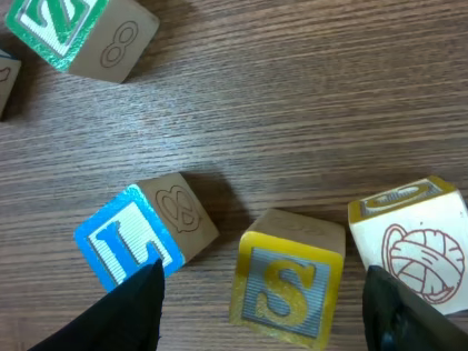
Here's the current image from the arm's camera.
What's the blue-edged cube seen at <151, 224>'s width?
0.040 meters
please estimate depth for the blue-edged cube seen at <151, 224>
0.109 meters
